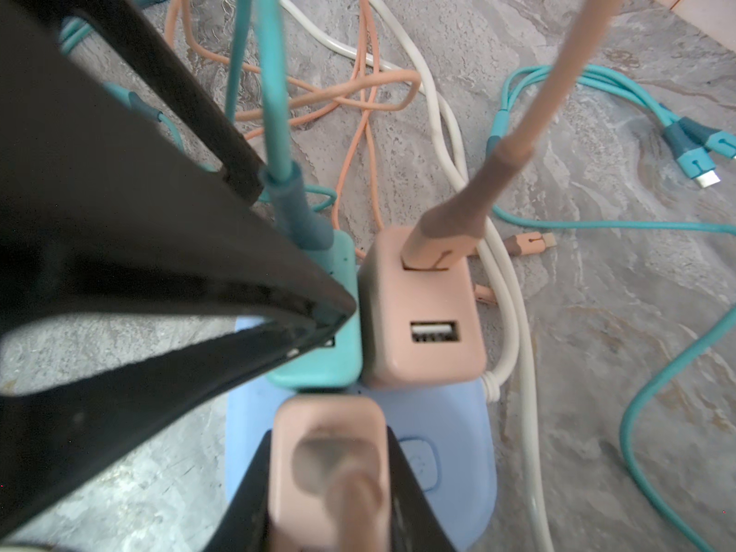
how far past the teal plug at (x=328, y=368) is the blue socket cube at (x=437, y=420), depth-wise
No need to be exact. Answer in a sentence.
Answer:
The range offset of the blue socket cube at (x=437, y=420) beyond the teal plug at (x=328, y=368) is 45 millimeters.
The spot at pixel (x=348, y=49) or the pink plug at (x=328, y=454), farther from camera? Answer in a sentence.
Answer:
Comparing the pink plug at (x=328, y=454) and the spot at pixel (x=348, y=49), the more distant object is the spot at pixel (x=348, y=49).
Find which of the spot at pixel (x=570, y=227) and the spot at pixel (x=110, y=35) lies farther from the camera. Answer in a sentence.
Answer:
Between the spot at pixel (x=110, y=35) and the spot at pixel (x=570, y=227), the one that lies farther from the camera is the spot at pixel (x=570, y=227).
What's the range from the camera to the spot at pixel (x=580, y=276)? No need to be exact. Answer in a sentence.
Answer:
The camera is separated from the spot at pixel (x=580, y=276) by 185 millimeters.
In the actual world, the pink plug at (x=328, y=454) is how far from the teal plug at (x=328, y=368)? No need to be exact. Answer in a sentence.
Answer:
Taking depth into account, the pink plug at (x=328, y=454) and the teal plug at (x=328, y=368) are 17 millimeters apart.
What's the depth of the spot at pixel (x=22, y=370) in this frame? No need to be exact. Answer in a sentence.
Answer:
From the viewpoint of this photo, the spot at pixel (x=22, y=370) is 126 millimeters away.
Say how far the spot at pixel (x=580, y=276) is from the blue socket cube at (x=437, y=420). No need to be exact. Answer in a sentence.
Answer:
A string stretched from the spot at pixel (x=580, y=276) to the blue socket cube at (x=437, y=420) would measure 119 millimeters.
